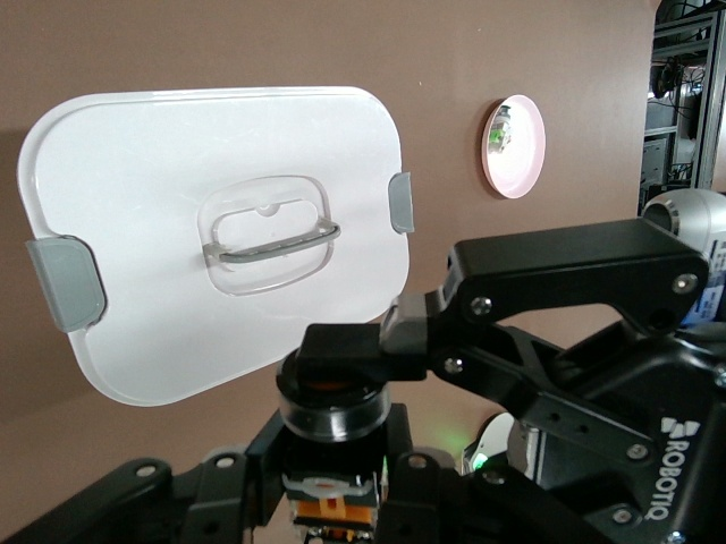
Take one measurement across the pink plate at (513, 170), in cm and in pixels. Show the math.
Physical size ≈ 18.3 cm
Edge pixels: (513, 95), (513, 197)
Apparent size = 197 − 95 = 102 px
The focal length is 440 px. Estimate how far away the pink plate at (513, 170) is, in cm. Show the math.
Distance = focal length × physical size / apparent size = 440 × 18.3 / 102 = 78.9 cm
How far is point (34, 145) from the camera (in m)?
0.28
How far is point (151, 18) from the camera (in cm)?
43.2
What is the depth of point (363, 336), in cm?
15.7
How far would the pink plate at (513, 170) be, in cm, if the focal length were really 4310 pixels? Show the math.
Distance = focal length × physical size / apparent size = 4310 × 18.3 / 102 = 773.3 cm
